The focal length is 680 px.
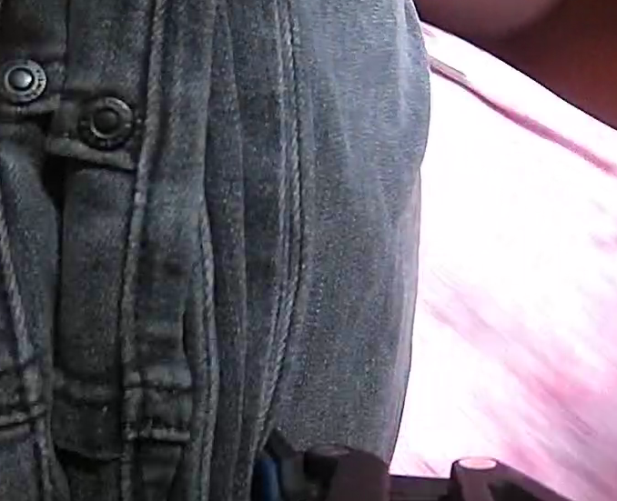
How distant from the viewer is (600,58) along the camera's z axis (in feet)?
3.07

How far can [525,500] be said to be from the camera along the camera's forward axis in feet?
0.29

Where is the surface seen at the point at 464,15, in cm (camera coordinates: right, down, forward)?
(26.1, -36.4, 101.8)

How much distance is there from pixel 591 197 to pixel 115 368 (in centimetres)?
40.0

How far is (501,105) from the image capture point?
476 mm

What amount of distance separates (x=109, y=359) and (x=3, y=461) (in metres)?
0.02

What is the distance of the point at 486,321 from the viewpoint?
44.4 cm

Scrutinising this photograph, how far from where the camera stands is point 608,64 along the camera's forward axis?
3.037 ft

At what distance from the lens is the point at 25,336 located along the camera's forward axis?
0.08m

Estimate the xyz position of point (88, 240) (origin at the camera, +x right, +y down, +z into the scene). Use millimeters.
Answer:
(-26, -1, 79)

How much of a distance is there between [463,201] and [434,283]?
0.06 m

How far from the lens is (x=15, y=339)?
0.252 feet

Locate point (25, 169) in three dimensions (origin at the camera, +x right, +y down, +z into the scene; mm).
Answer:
(-34, -10, 77)

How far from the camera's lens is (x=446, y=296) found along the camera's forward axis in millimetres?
474

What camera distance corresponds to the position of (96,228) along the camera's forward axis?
0.260 ft
